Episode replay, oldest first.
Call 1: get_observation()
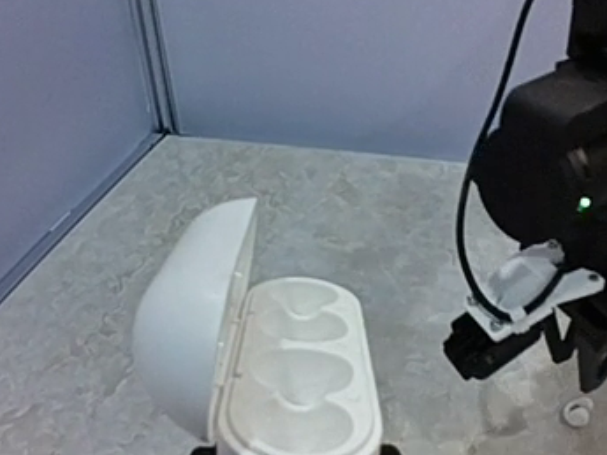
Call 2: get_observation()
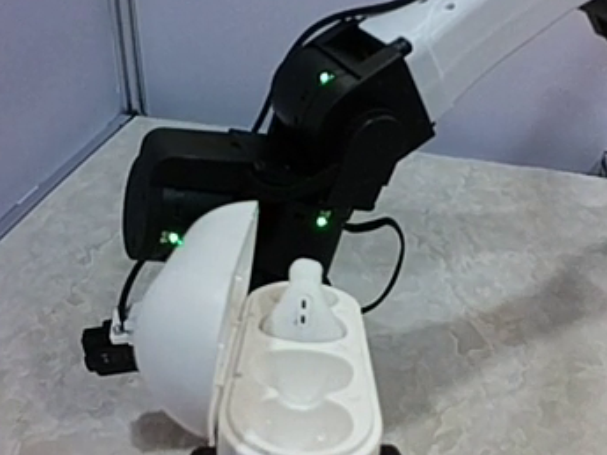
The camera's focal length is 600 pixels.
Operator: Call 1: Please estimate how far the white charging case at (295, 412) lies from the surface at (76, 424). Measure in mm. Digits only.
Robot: 452
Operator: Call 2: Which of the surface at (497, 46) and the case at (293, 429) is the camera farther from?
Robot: surface at (497, 46)
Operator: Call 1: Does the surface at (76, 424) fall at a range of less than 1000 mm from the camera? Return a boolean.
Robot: True
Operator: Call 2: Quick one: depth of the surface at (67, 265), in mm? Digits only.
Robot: 593
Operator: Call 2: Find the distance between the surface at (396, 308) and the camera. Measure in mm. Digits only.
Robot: 552
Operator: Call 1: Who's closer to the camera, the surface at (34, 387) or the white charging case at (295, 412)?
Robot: white charging case at (295, 412)
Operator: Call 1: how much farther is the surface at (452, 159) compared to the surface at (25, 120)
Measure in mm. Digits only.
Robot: 190
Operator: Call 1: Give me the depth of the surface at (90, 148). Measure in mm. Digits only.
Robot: 783
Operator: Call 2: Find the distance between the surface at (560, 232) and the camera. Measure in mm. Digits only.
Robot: 641
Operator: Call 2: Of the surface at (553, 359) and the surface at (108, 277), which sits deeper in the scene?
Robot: surface at (108, 277)
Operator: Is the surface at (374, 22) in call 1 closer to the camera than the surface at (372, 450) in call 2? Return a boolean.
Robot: False
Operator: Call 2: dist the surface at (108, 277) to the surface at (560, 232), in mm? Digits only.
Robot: 493
